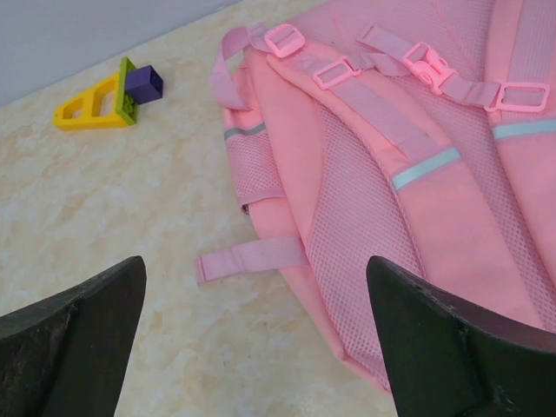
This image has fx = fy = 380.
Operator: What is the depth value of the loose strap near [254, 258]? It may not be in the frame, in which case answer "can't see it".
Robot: about 31.5 cm
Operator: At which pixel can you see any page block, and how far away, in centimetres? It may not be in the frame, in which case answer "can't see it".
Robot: can't see it
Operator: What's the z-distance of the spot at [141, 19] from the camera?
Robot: about 53.7 cm
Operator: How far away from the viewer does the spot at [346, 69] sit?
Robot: about 35.2 cm
